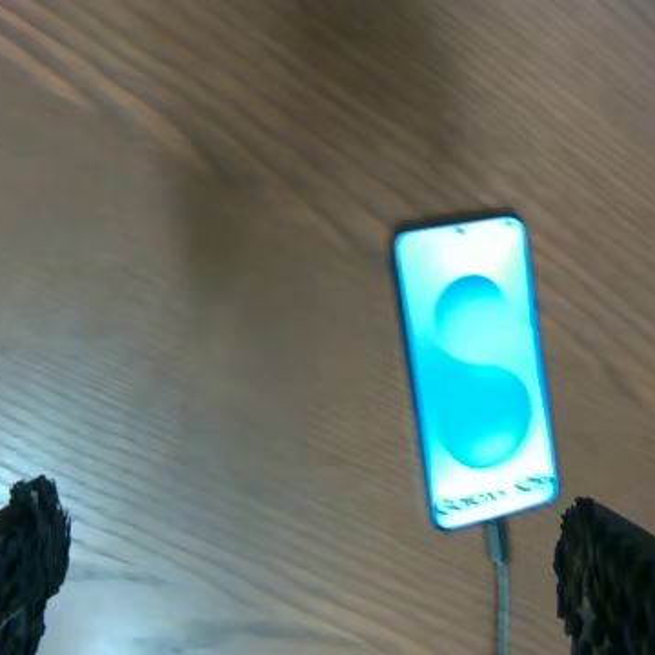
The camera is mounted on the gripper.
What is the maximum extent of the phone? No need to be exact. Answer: It measures roughly 158 mm.
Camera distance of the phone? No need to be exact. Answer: Around 300 mm.
